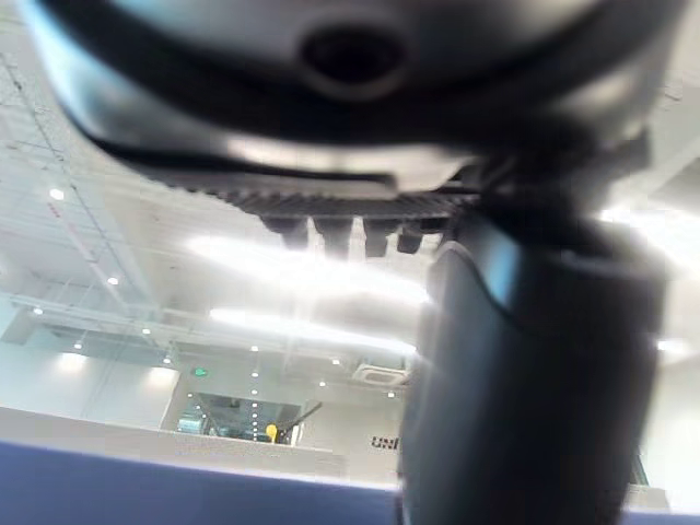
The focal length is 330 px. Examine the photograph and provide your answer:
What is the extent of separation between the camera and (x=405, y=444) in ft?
0.252

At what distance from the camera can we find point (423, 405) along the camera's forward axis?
6.9cm

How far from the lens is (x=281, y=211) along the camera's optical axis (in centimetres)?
6.9

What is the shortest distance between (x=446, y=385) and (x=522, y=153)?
4.2cm

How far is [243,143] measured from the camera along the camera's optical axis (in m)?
0.052

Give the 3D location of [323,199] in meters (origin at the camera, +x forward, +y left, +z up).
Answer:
(0.063, 0.008, 0.017)

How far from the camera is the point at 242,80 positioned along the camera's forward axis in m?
0.047

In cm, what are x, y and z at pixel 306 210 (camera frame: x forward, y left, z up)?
(6.8, 1.2, 1.6)

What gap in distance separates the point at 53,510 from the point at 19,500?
0.034ft

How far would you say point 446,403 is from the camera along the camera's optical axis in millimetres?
62

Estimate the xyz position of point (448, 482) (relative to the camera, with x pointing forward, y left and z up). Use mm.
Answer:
(61, -16, -37)

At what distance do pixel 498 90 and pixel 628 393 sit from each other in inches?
1.89

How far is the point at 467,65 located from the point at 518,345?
0.042m

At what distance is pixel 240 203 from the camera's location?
6.6 centimetres

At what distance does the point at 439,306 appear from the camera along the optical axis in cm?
6.5

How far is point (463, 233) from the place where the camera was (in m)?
0.061

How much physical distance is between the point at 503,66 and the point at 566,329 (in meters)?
0.039

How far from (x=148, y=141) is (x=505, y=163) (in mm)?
58
